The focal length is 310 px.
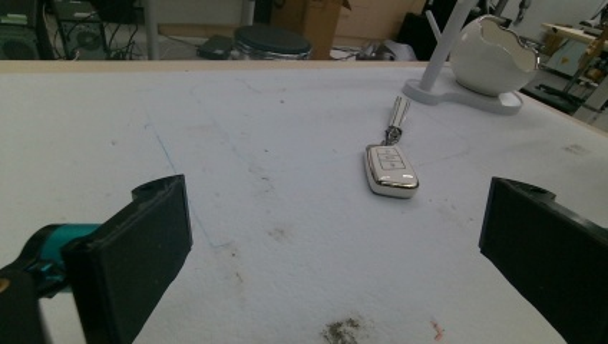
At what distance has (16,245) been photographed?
161 millimetres

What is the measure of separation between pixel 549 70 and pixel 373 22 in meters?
2.108

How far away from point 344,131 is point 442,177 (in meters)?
0.109

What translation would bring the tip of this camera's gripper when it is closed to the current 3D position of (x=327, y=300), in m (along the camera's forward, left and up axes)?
(0.061, -0.004, -0.065)

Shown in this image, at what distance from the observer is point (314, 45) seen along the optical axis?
2274mm

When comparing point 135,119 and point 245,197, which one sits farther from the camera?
point 135,119

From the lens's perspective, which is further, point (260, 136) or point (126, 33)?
point (126, 33)

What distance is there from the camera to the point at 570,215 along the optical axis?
0.068m

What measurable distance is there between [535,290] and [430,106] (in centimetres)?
42.3

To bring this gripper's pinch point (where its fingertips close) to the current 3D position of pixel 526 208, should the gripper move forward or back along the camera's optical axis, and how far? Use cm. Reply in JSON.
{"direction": "back", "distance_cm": 3.7}

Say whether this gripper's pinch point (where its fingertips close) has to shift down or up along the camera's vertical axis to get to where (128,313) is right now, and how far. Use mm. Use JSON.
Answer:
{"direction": "down", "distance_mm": 21}

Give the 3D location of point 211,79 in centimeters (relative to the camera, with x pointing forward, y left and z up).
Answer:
(37.1, 11.1, 11.1)

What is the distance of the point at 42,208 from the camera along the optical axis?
18.2 centimetres

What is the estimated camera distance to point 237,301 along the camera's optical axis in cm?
16.3

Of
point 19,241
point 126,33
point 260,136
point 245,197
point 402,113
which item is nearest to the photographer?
point 19,241

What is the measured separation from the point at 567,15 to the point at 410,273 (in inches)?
152.30

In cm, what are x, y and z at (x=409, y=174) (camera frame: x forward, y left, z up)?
(26.6, -9.0, -0.2)

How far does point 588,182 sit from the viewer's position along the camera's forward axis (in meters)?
0.368

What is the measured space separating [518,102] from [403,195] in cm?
41.7

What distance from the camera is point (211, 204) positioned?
0.213 m

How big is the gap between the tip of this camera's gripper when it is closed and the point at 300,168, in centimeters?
15.4

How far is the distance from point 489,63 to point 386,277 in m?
0.421

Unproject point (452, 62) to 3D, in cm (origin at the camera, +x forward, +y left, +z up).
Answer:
(50.9, -24.3, 18.0)

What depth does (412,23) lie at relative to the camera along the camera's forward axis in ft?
8.674

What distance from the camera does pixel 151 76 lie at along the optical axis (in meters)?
0.346

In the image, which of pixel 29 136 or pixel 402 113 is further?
pixel 402 113

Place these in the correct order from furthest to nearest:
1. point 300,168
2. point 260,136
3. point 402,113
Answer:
point 402,113 → point 260,136 → point 300,168
